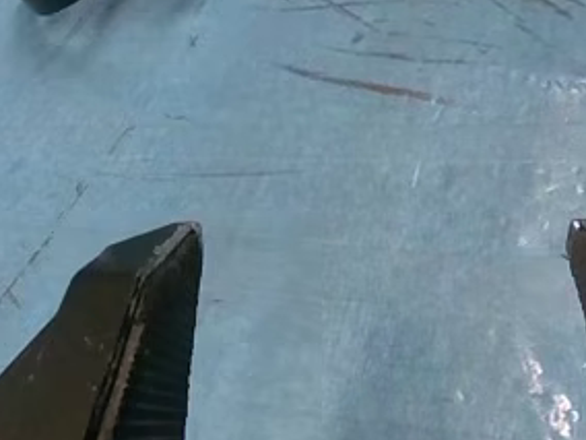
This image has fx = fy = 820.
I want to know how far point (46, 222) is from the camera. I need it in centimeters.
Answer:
21.2 cm
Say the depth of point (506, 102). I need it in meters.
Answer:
0.176 m
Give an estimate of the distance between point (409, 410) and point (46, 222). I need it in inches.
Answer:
4.4 in
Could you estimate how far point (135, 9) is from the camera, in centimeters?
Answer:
25.7 cm
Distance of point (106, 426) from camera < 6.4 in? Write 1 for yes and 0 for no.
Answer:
1
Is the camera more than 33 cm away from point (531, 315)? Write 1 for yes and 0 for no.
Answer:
0
